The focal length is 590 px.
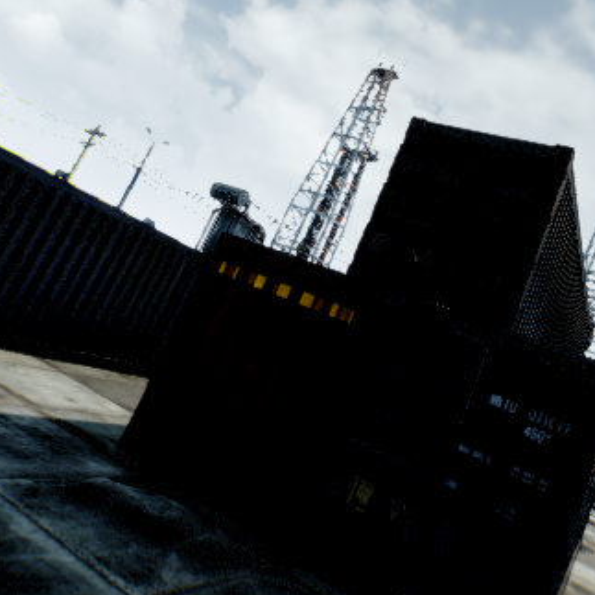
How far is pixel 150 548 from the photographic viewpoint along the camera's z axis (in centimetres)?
559

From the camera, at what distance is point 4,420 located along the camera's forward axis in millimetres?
7391

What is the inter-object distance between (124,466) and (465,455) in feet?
12.8

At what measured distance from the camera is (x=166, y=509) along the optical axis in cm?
664

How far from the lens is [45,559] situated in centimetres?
476

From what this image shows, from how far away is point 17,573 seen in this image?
4.44 meters

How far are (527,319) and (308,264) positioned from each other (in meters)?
3.71

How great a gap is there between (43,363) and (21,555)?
7.04 m

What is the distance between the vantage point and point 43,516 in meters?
5.40

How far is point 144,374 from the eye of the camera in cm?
1399

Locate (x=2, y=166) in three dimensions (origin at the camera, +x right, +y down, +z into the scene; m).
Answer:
(-4.57, -2.16, 9.84)

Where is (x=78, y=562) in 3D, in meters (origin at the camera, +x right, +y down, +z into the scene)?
(-1.54, 1.87, 4.88)

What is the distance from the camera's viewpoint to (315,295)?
736cm

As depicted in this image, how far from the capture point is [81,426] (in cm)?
839

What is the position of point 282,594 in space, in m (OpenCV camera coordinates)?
(-0.07, 2.56, 5.71)
